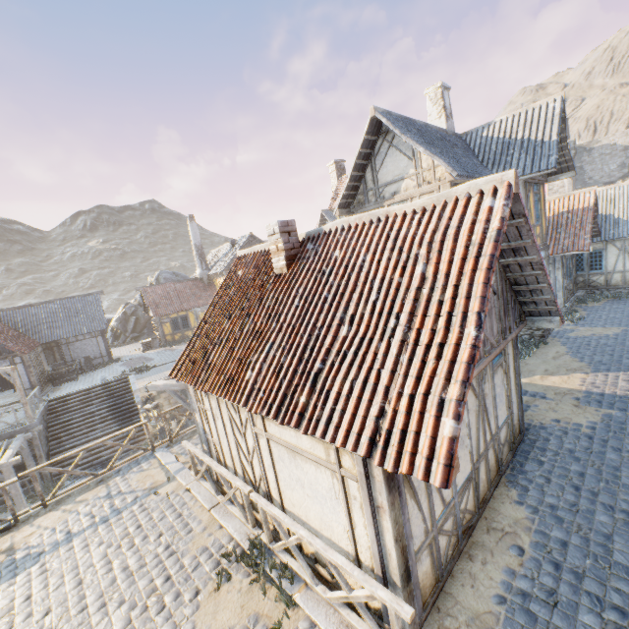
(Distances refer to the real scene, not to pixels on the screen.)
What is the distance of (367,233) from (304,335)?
92.6 inches

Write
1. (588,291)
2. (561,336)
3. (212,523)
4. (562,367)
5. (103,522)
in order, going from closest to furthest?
(212,523)
(103,522)
(562,367)
(561,336)
(588,291)

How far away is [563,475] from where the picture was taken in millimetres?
6629

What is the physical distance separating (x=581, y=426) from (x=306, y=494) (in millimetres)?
7493

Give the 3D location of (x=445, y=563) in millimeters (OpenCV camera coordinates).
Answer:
(2102, 3992, 5039)

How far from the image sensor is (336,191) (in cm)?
3167

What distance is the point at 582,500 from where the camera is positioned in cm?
596

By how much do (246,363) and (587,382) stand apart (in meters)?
10.7

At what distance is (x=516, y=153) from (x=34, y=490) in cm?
2682

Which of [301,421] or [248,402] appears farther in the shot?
[248,402]

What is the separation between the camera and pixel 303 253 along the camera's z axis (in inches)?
294

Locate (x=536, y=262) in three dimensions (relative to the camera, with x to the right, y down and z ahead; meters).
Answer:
(4.06, -0.94, 5.76)

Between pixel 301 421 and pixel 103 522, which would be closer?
pixel 301 421

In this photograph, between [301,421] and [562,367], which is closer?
[301,421]

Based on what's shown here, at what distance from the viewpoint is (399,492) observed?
4094 mm

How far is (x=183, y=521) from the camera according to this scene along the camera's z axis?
289 inches

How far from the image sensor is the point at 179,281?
105 feet

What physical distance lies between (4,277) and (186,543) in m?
103

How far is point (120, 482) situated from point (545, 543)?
1055cm

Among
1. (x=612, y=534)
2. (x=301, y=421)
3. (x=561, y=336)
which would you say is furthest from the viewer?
(x=561, y=336)

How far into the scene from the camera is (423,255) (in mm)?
4836

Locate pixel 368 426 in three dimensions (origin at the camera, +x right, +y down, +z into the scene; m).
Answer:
(0.67, 1.40, 3.95)

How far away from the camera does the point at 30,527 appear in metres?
8.12
